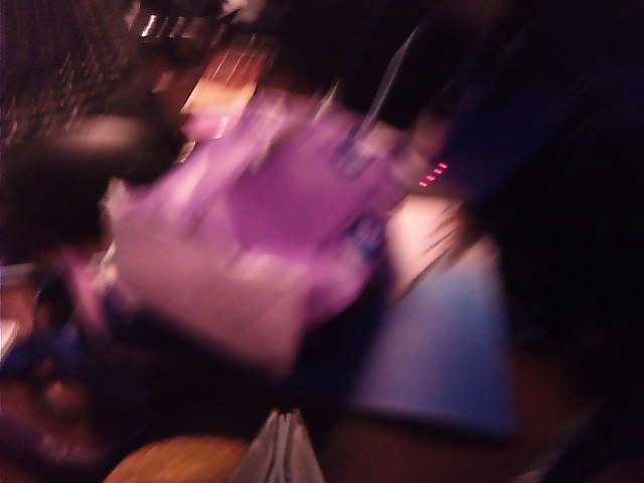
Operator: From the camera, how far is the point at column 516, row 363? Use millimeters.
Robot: The depth is 234 mm.
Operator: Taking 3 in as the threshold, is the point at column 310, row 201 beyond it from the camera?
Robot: Yes.
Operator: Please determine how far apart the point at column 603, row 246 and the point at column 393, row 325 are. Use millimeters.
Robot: ~164 mm
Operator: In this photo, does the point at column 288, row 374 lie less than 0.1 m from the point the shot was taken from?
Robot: No.
